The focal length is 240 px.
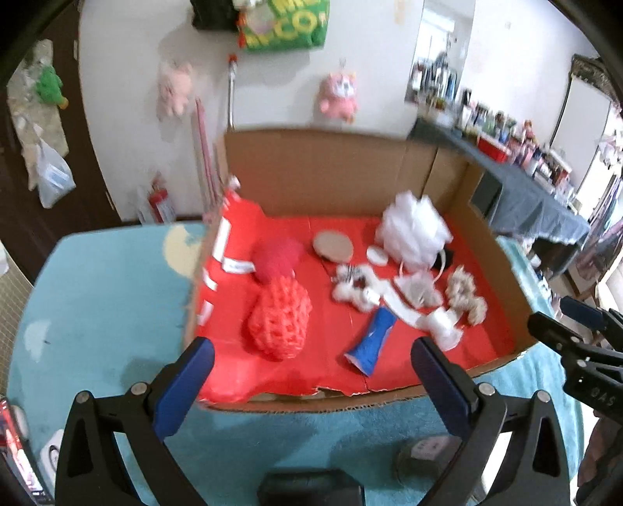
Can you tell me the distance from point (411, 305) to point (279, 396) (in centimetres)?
18.1

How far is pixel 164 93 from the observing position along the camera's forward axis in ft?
2.273

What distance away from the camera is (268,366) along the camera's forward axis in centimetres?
20.8

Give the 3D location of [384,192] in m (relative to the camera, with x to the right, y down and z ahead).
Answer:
(0.106, -0.115, 0.326)

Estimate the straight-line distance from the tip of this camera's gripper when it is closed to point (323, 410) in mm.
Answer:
74

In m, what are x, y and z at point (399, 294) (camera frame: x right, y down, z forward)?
(0.105, 0.030, 0.275)

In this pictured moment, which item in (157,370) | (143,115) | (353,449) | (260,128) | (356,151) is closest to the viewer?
(353,449)

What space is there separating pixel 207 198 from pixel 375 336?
1355 mm

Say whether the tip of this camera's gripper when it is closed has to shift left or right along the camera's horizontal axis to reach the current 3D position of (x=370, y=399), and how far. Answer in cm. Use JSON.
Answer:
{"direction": "right", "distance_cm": 4.7}

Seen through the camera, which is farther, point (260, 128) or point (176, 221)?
point (176, 221)

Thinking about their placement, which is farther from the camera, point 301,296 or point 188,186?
point 188,186

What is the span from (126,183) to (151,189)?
0.231 meters

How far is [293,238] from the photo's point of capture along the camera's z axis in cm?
32.2

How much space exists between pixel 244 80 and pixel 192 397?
118.1cm

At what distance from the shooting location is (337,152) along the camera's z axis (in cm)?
27.4

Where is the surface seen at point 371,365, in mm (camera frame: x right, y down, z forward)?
(55, 88, 204)

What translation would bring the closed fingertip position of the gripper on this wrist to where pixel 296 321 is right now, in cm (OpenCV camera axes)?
(-1.2, 0.6, 5.8)

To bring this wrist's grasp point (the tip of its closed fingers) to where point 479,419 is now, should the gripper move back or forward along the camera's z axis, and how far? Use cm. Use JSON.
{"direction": "back", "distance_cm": 8.2}

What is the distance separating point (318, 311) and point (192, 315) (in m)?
0.131

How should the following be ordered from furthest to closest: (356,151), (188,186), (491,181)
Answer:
(188,186)
(491,181)
(356,151)

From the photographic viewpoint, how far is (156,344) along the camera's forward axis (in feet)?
0.688

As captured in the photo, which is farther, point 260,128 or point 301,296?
point 260,128

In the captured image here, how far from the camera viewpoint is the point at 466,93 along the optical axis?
0.807 metres

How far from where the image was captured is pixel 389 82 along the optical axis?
0.831 m

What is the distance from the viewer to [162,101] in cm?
76.5

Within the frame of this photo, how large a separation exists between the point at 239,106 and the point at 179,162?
1.511 feet

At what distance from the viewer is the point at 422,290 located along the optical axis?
10.26 inches
